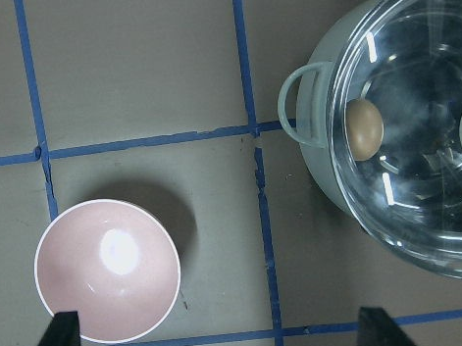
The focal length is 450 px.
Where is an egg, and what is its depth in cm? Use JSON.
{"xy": [364, 120], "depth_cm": 42.0}
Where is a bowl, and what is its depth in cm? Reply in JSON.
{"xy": [106, 262], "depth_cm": 52.1}
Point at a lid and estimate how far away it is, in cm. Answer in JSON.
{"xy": [409, 98], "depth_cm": 45.7}
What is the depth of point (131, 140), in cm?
51.4
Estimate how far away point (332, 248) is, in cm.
51.2
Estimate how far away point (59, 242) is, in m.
0.484
